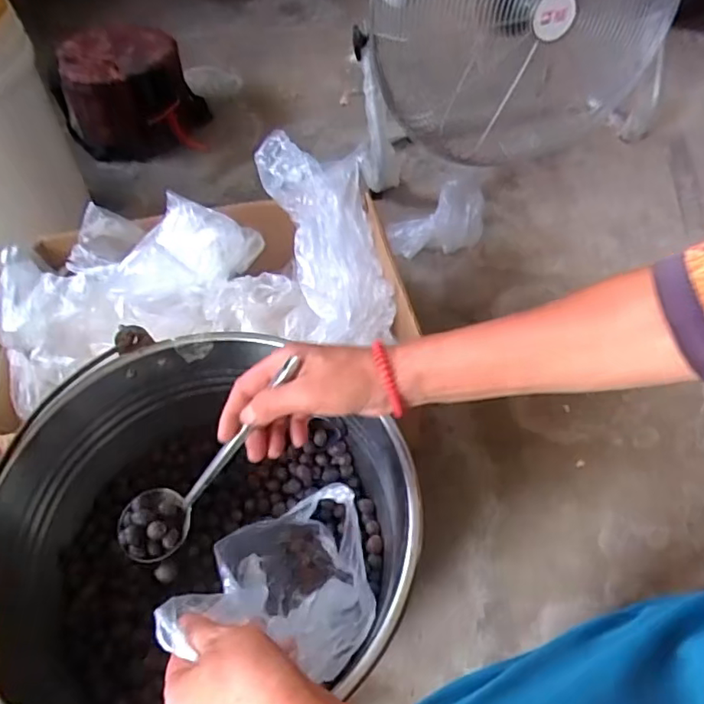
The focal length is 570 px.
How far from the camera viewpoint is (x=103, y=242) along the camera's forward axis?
779 millimetres

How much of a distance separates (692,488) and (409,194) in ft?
2.359

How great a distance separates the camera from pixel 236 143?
52.18 inches

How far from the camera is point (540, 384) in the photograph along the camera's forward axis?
369mm

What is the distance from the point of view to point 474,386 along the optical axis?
378 millimetres

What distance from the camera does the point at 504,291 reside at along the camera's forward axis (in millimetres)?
1009

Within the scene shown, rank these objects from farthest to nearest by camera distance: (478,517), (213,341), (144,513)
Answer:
(478,517) → (213,341) → (144,513)

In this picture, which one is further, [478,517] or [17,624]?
[478,517]

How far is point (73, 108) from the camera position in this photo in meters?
1.185

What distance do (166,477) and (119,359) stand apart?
138 mm

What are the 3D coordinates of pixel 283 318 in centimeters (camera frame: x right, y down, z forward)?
(-8.6, -4.2, 71.8)

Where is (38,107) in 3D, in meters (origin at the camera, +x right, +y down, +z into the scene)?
(-0.518, -0.404, 0.946)

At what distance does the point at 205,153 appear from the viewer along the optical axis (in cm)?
129.0

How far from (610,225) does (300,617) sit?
0.935 meters

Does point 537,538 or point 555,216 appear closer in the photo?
point 537,538

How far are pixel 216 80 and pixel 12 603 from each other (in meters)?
1.363

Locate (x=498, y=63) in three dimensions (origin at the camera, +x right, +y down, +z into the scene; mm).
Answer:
(274, -541, 1071)

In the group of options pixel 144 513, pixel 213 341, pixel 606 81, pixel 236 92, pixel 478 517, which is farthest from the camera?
pixel 236 92

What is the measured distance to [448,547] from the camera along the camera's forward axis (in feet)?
2.281

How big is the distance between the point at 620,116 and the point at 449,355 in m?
1.075

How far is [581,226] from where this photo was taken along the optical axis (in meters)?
1.074

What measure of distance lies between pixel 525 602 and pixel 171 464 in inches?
17.05

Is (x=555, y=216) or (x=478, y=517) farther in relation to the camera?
(x=555, y=216)
